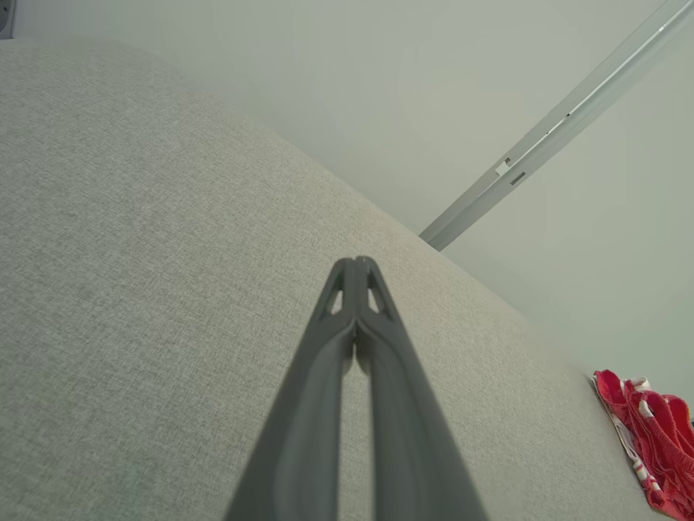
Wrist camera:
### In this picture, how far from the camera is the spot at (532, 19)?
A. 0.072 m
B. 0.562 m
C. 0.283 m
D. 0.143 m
B.

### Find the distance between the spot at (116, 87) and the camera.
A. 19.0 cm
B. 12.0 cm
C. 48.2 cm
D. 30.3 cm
D.

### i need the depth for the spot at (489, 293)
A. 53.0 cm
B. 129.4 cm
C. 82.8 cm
A.

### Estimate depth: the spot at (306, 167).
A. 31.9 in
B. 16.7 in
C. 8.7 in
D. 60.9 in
B.

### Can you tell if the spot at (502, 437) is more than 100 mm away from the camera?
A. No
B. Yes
B.

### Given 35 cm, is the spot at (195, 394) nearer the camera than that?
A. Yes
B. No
A.

